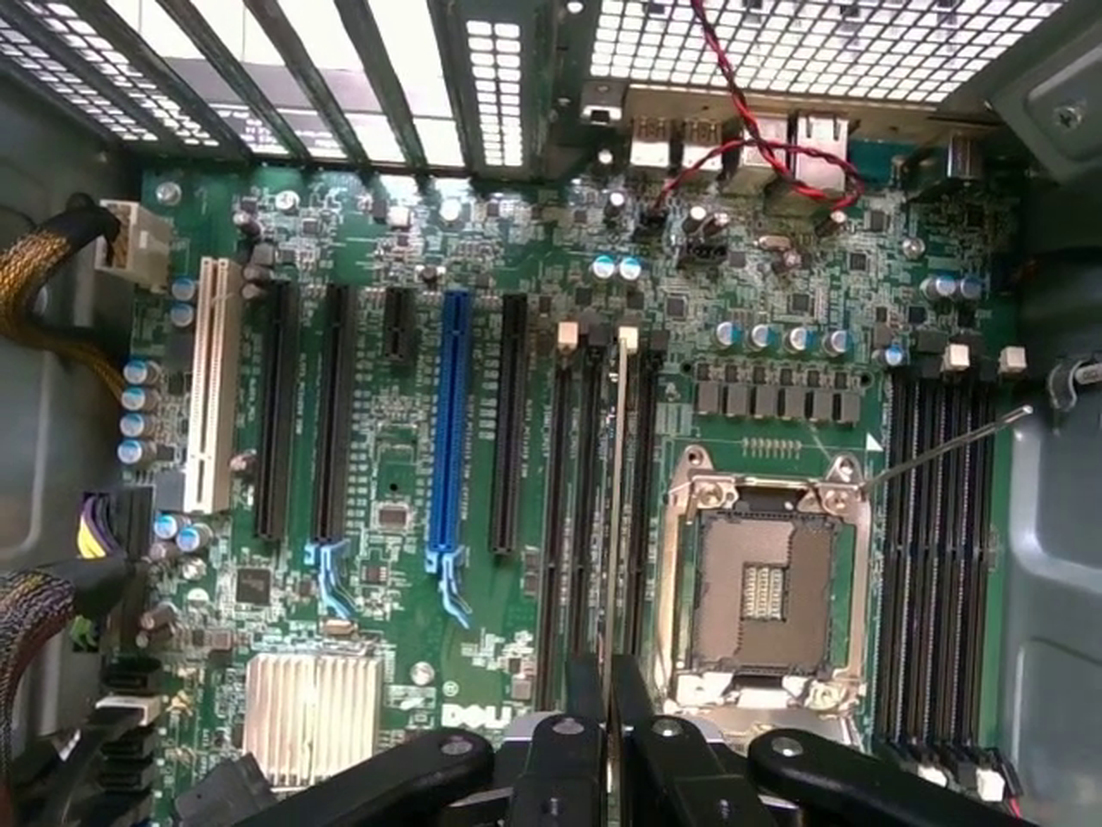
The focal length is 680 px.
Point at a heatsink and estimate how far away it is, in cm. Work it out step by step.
Location: (312, 705)
Edge pixels: (245, 722), (378, 724)
Span in pixels = √((378 − 245)² + (724 − 722)²) = 133 px
Actual span ≈ 4.5 cm
Depth = focal length × actual span / span in pixels = 680 × 4.5 / 133 = 23.0 cm
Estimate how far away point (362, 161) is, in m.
0.236
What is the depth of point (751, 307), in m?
0.248
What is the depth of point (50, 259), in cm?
17.3
